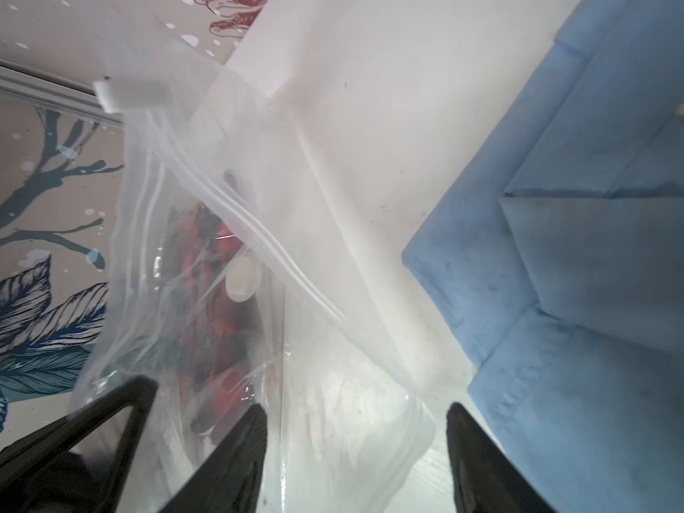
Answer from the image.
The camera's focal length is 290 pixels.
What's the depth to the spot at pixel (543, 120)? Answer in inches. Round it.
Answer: 5
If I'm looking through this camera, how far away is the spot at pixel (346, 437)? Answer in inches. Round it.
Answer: 8
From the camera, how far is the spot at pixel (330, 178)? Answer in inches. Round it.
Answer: 10
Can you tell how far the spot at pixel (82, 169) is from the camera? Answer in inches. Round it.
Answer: 24
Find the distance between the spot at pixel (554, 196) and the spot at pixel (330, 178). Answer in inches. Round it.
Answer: 6
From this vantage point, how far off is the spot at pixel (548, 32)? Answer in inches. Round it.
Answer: 5
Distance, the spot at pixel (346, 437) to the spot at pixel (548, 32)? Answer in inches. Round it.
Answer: 10
